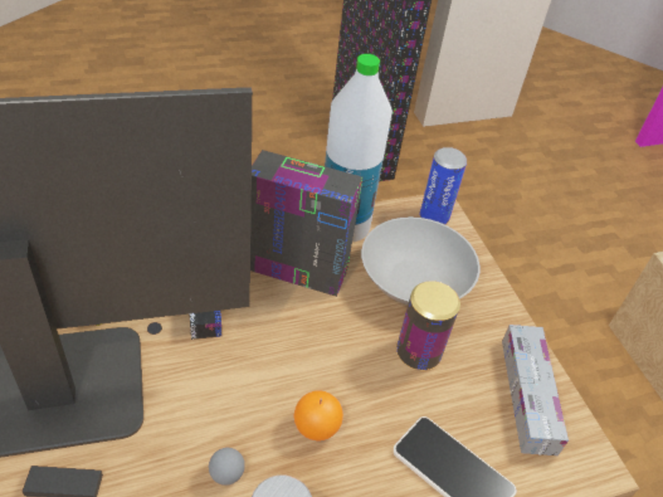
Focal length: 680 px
Determine whether the ball at (227, 466) is located at a distance greater than 43 inches from the camera. Answer yes or no.

no

Guess how far the spot at pixel (72, 341) is from the lens. A rough figure will do. Say it as you would aloud.

thirty-seven inches

From where this photo was taken, how far away is the monitor at (79, 251)? A rough figure will do. Say it as you would aloud.

twenty-eight inches

Judging by depth only, is the spot at pixel (198, 93) nearer to the viewer than the can at (427, 325)? Answer yes or no.

yes

which is deeper the spot at pixel (412, 362) or the block at (62, 483)

the spot at pixel (412, 362)

If I'm looking through this camera, how far away is the spot at pixel (515, 272)? A rough figure will do. Say it as you would aloud.

ninety-three inches

how far the can at (427, 325) from the ball at (227, 466)
A rough figure will do. Say it as you would aloud.

twelve inches

Could you figure out which of the spot at pixel (638, 282) and the spot at pixel (102, 137) is farther away?

the spot at pixel (638, 282)

